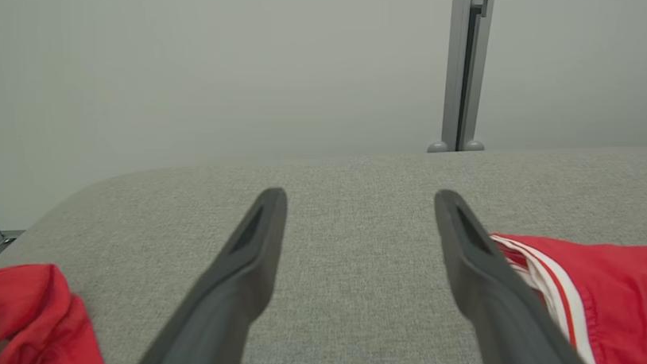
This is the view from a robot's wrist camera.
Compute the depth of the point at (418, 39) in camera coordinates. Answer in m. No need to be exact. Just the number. 0.64
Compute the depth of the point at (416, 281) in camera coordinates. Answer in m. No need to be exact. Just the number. 0.27
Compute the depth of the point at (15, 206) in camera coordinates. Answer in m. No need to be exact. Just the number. 0.91
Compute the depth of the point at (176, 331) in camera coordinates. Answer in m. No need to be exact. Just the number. 0.07
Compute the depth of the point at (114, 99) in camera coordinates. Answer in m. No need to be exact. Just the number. 0.75
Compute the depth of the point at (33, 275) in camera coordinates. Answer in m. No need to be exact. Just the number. 0.28
